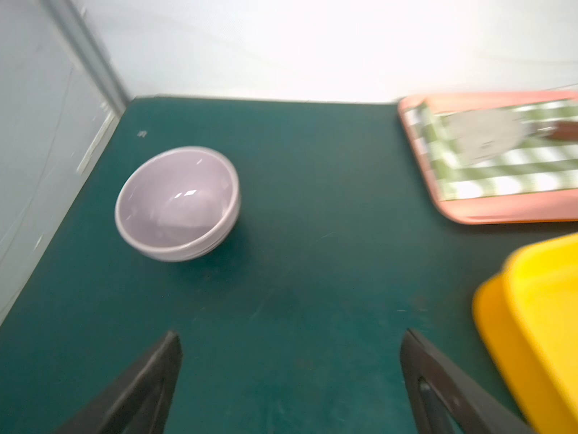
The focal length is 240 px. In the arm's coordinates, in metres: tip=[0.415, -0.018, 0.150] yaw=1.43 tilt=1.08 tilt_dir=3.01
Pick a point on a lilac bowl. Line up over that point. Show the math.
Lilac bowl: at (177, 203)
Going straight down, the gripper lands at: (293, 372)
Offset right in the image ≈ -0.136 m
Offset up in the image ≈ 0.160 m
Image right, in the arm's axes = (cos(yaw), sin(yaw)) = (cos(1.43), sin(1.43)) = (0.140, 0.990)
Image up, in the arm's axes = (-sin(yaw), cos(yaw)) = (-0.990, 0.140)
Move = offset right × image right + offset up × image up = -0.136 × (0.140, 0.990) + 0.160 × (-0.990, 0.140) = (-0.177, -0.112) m
Goal = tip + move = (0.415, -0.018) + (-0.177, -0.112) = (0.238, -0.130) m
Length of the move = √((-0.177)² + (-0.112)²) = 0.209 m
Lined up before moving (within 0.02 m)? 0.209 ≥ 0.02, so no
